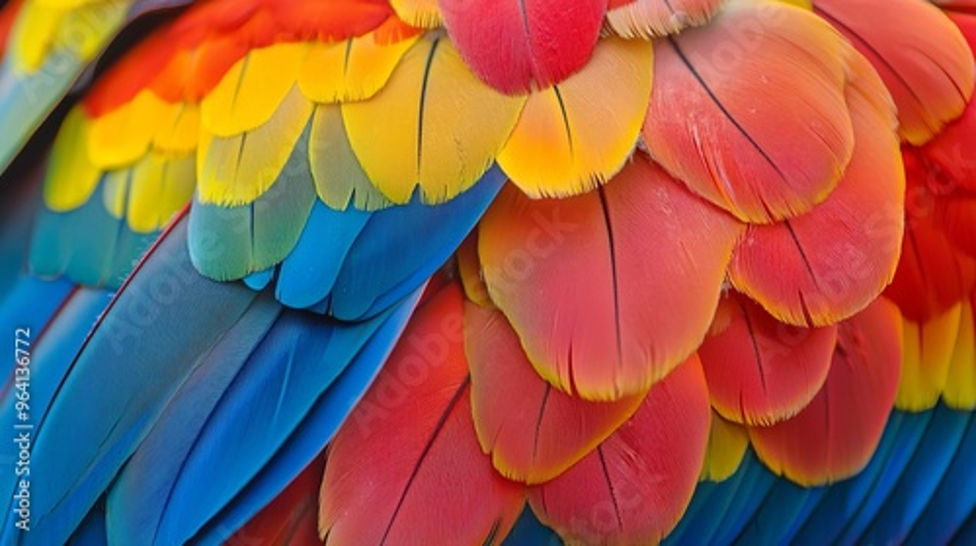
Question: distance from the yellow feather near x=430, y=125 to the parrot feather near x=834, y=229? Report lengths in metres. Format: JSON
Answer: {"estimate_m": 0.053}

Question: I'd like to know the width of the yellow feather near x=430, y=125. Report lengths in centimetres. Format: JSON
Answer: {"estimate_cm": 1.9}

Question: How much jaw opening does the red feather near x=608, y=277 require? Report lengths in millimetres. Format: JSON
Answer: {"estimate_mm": 30}

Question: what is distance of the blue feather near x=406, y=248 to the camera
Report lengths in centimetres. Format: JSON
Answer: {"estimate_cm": 21.7}

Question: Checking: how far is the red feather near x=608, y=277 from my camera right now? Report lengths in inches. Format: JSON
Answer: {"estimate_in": 8.5}

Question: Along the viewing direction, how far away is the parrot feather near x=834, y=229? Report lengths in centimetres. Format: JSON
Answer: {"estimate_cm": 21.8}

